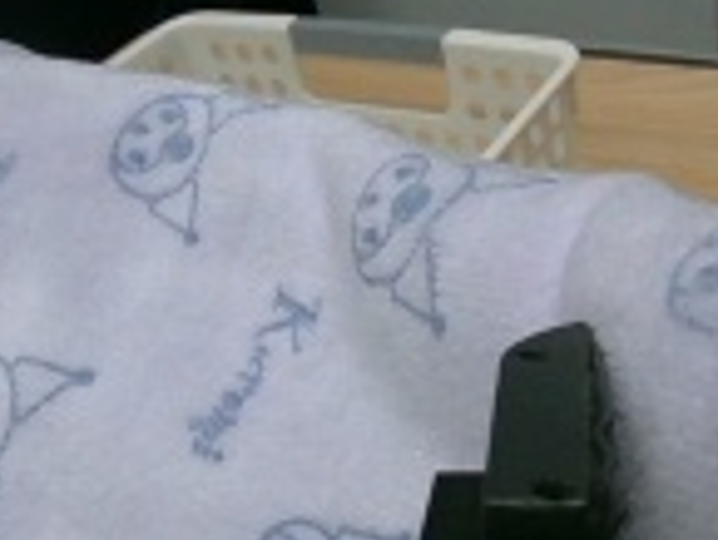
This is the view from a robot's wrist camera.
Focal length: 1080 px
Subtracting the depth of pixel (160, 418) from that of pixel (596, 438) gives -0.06 meters.
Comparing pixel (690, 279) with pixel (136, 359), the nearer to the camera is pixel (690, 279).
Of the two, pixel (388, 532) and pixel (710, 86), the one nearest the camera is pixel (388, 532).
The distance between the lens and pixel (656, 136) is 0.49 meters.
